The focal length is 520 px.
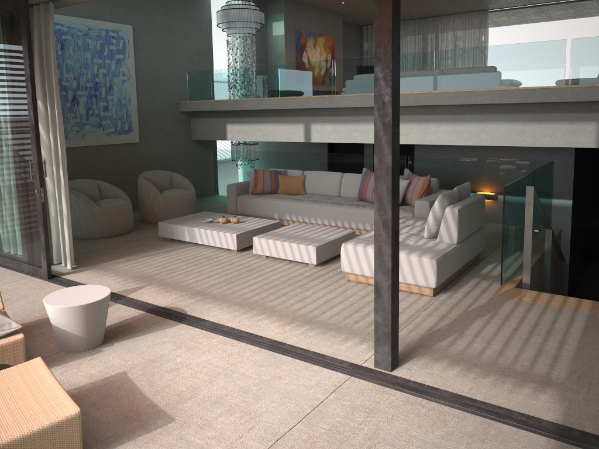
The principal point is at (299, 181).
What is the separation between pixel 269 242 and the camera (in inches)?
237

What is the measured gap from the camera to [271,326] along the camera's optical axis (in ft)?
13.7

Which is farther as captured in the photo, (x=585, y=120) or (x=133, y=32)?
(x=133, y=32)

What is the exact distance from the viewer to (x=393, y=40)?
124 inches

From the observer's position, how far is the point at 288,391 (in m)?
3.24

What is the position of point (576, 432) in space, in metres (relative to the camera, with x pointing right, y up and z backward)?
(1.47, -1.33, -2.74)

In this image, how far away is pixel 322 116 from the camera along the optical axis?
28.3 feet

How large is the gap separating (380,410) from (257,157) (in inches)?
295

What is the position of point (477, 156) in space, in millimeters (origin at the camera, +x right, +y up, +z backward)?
(3052, 426, -8887)

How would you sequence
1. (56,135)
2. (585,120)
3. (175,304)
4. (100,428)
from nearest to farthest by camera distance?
(100,428) < (175,304) < (56,135) < (585,120)

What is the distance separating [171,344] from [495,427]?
2.34 metres

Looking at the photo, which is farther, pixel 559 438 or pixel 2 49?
pixel 2 49

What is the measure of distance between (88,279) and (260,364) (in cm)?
273

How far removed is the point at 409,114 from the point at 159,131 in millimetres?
4747

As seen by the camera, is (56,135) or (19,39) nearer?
(19,39)

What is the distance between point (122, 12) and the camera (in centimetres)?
895

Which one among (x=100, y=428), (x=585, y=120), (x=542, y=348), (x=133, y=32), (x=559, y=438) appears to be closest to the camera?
(x=559, y=438)

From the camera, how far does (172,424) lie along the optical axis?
2921mm

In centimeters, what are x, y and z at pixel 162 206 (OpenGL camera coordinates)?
(-215, -39, -812)

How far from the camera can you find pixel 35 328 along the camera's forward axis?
429cm

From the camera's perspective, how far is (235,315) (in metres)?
4.43

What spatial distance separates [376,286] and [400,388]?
64 centimetres

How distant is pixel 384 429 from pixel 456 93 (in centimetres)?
516
